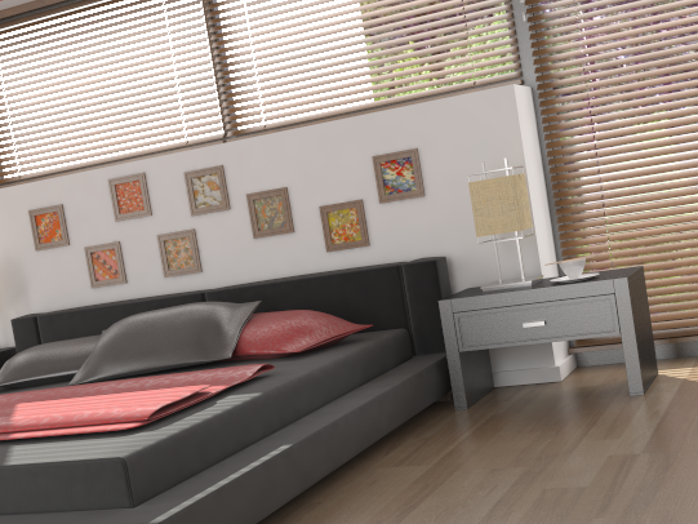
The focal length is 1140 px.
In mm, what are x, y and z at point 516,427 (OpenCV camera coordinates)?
(563, 558, 3853)

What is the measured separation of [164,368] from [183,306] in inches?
12.0

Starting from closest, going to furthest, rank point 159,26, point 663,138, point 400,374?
point 400,374 → point 663,138 → point 159,26

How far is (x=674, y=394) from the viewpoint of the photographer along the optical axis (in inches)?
158

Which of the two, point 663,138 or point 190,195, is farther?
point 190,195

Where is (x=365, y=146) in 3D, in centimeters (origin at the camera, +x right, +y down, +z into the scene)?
(7, -48, 485)

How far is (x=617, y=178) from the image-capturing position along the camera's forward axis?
474cm

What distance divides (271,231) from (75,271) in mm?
1075

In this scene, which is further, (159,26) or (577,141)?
(159,26)

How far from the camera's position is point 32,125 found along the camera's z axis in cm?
580

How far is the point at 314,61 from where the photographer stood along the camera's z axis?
519cm

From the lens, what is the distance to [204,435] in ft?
10.0

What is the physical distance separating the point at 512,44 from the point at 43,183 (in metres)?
2.30

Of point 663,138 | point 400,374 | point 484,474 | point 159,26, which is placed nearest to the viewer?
point 484,474

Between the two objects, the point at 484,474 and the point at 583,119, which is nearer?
the point at 484,474

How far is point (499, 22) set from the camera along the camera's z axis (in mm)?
4931

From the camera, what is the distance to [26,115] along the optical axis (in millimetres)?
5882

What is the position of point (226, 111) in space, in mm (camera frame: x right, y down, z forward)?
(-577, -705, 5385)

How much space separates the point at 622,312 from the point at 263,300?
1556 millimetres

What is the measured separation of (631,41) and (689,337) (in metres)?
1.21

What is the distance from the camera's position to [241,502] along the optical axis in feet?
9.33

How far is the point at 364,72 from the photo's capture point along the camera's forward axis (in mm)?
5116

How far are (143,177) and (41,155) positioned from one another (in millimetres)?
903
